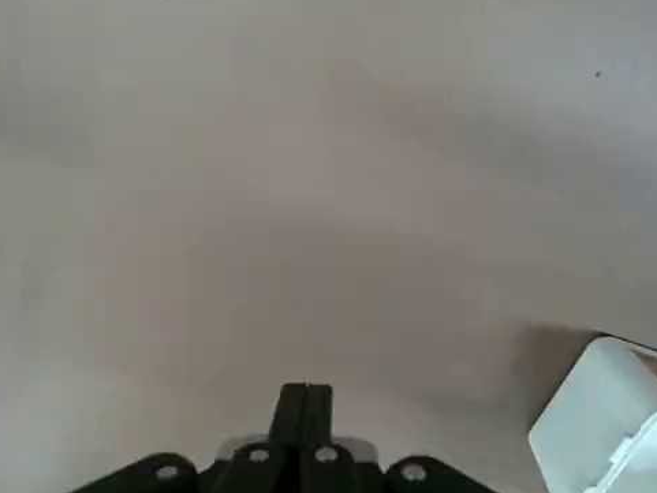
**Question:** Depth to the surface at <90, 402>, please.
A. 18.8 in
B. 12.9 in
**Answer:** A.

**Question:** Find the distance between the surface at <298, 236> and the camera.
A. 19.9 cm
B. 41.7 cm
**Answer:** B.

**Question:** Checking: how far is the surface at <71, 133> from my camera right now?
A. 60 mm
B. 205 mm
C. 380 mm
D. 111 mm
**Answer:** C.

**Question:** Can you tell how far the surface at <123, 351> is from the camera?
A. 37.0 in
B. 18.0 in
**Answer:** B.

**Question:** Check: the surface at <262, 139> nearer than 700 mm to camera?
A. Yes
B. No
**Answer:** A.

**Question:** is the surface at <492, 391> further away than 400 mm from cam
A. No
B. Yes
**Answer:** B.

